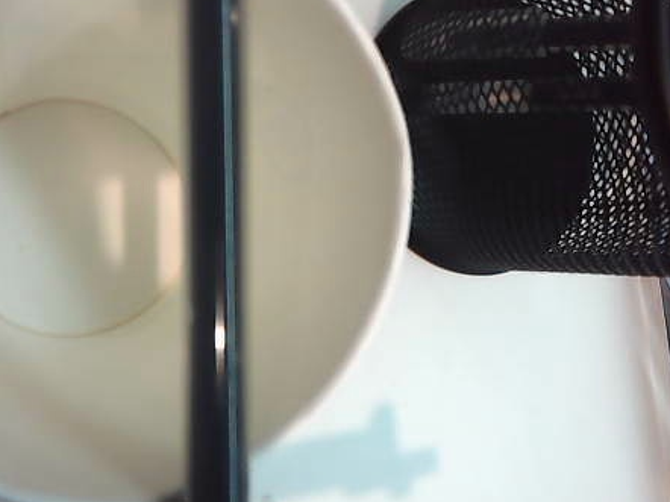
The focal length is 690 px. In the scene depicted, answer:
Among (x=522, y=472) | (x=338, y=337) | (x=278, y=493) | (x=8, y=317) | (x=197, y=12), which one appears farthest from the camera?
(x=522, y=472)

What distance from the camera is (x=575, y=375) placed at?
0.222 m

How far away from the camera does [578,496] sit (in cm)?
22.2

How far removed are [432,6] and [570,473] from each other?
14.7cm

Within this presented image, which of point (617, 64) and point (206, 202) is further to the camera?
point (617, 64)

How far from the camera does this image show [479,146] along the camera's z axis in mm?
168

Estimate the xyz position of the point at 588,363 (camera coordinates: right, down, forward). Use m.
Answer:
(0.080, 0.036, 0.225)

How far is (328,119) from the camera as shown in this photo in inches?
3.98

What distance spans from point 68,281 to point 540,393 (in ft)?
0.470

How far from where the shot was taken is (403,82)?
179mm

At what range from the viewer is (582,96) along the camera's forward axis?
156 millimetres

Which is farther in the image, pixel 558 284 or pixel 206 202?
pixel 558 284

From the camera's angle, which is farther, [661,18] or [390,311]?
[390,311]

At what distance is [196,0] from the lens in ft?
0.243

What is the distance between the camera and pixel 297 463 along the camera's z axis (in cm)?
18.0

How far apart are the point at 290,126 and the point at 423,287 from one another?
10.0 centimetres

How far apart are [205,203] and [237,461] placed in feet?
0.097

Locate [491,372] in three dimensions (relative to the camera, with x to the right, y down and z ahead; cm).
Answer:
(4.6, 3.6, 20.8)

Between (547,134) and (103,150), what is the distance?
0.329 feet

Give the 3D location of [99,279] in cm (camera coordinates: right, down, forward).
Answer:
(-5.3, 0.7, 15.3)

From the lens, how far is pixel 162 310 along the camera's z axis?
6.11 inches

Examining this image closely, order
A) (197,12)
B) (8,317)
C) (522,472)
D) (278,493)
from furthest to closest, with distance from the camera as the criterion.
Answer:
(522,472), (278,493), (8,317), (197,12)

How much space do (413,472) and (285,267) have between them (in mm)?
110
